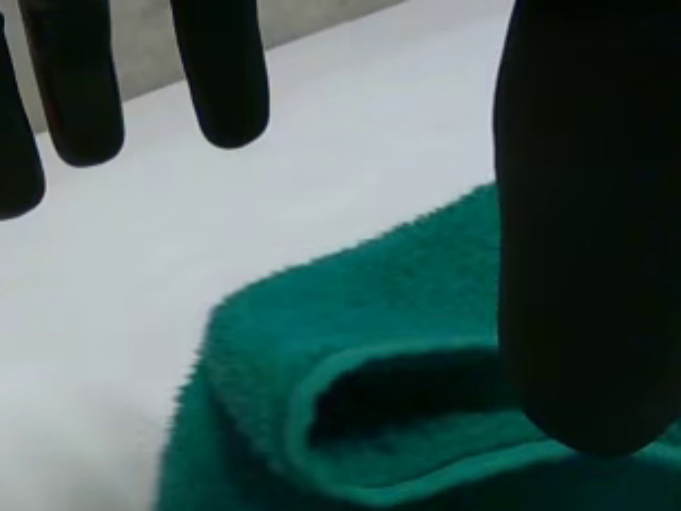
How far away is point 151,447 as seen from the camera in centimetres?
25.8

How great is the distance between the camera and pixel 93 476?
249 mm

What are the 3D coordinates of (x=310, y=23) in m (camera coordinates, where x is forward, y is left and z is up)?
(0.838, 0.030, 0.214)

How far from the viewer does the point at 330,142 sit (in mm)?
499

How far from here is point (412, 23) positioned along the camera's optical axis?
77.9 centimetres

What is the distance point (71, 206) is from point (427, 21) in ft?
1.317

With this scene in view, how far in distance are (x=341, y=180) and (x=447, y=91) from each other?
0.140 meters

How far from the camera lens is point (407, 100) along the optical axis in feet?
1.792

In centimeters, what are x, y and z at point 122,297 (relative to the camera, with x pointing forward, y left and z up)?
(35.8, 9.2, -1.7)

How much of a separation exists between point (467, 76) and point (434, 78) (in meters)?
0.022

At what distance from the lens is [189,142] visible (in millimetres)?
561

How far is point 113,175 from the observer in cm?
52.4

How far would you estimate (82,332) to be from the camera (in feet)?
1.096

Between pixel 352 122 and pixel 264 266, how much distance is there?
190 mm

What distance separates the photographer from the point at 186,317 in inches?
13.07

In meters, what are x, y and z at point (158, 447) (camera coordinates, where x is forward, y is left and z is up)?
(0.258, 0.056, -0.059)
